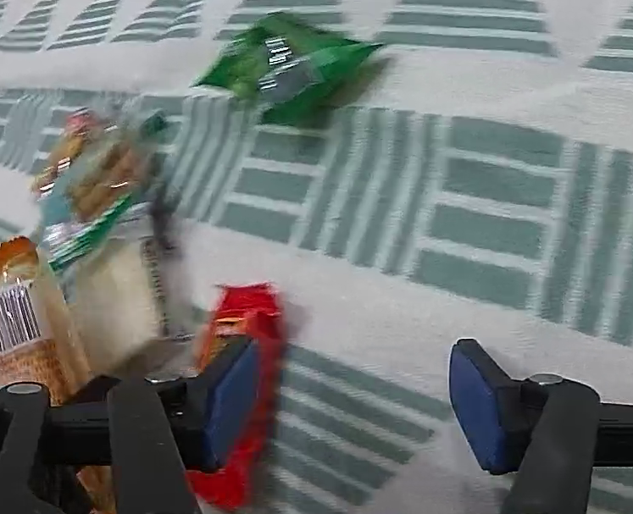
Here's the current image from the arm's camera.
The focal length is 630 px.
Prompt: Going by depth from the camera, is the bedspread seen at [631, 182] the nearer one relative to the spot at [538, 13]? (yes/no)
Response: yes

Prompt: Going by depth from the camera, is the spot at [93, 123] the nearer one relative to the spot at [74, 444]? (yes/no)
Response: no

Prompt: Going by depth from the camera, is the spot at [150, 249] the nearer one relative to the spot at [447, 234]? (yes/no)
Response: no

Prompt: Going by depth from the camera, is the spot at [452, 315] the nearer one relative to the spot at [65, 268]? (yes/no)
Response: yes

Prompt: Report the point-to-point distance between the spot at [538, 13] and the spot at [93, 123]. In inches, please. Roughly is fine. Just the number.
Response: 8

